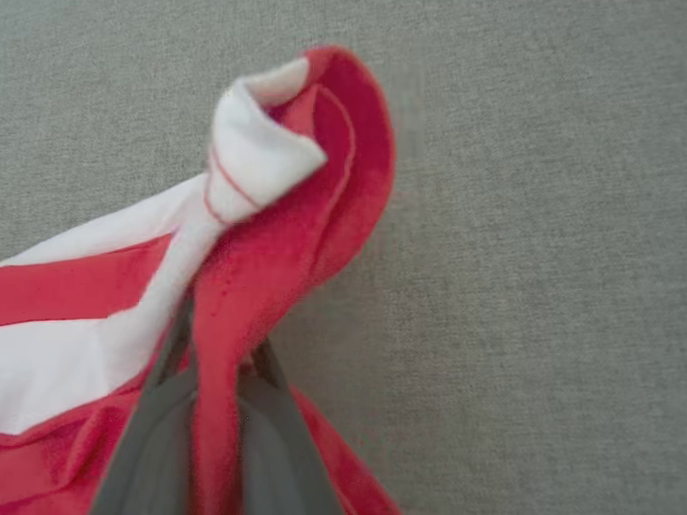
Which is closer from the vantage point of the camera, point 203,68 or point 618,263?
point 618,263

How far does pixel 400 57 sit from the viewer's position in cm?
18.9

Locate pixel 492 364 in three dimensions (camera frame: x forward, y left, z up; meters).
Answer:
(0.147, -0.040, -0.030)

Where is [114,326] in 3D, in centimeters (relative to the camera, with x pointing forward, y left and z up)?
(13.9, 7.0, -2.1)

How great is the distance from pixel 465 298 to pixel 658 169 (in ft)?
0.23

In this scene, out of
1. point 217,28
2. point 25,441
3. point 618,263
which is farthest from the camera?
point 217,28

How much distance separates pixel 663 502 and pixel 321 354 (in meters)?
0.09

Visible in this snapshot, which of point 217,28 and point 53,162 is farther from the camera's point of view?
point 217,28

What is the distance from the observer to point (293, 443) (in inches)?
2.65

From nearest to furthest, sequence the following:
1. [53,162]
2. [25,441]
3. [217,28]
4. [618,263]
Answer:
[25,441], [618,263], [53,162], [217,28]

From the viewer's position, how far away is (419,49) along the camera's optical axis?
19.0 cm

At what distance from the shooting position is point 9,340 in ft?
0.47

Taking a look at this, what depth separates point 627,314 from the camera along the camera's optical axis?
0.15m

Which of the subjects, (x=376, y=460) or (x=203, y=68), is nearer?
(x=376, y=460)

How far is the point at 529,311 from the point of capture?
0.15 m

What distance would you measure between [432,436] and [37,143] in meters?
0.19

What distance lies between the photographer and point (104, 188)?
6.88 inches

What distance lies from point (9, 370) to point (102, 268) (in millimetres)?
45

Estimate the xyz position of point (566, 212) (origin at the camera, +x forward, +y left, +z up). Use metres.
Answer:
(0.163, -0.065, 0.014)

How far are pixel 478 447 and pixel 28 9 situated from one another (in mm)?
292

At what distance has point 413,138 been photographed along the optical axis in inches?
6.89

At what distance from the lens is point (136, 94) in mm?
193

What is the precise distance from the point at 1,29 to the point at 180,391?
10.37 inches
